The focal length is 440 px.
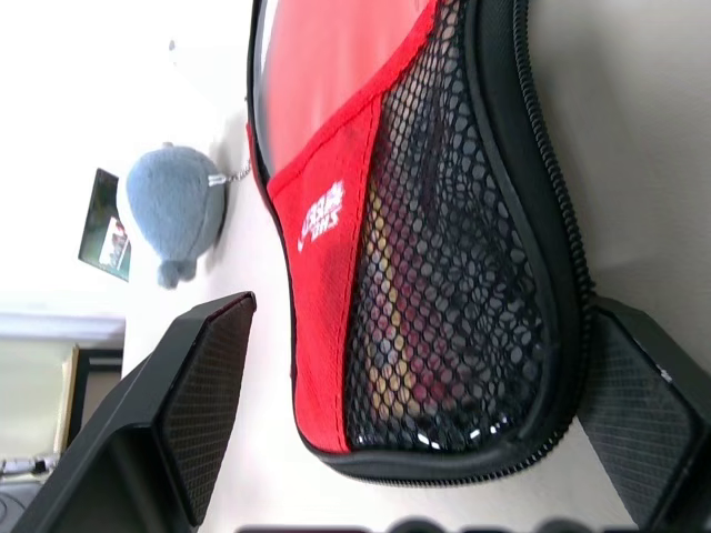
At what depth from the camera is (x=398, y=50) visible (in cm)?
13.3

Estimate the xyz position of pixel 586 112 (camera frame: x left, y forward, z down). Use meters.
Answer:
(-0.056, 0.102, -0.036)

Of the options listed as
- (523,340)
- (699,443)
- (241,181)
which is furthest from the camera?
(241,181)

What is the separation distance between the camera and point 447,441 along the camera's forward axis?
0.09 m

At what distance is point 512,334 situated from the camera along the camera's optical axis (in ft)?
0.28

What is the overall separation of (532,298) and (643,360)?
2.1cm

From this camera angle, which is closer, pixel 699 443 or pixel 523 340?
pixel 699 443

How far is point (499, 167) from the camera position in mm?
86

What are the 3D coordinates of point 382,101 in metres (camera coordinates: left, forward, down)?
(-0.010, 0.135, -0.051)

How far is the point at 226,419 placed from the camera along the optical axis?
8.4 cm

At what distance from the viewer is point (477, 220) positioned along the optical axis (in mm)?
89

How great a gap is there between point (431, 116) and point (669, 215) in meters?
0.06

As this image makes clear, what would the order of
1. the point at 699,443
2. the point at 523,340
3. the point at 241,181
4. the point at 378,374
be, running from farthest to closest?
the point at 241,181
the point at 378,374
the point at 523,340
the point at 699,443

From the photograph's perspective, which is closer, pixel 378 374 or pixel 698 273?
pixel 698 273

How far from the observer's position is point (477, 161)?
0.296 feet

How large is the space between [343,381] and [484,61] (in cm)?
9.3

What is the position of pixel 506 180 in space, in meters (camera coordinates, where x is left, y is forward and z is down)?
(-0.030, 0.085, -0.017)

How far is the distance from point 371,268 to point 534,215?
0.05 metres

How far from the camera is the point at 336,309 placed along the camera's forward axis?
0.457 feet

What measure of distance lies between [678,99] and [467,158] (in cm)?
4.5

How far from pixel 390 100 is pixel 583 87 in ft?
0.17

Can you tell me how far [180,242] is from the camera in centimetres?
33.4

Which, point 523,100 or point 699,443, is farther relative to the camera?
point 523,100
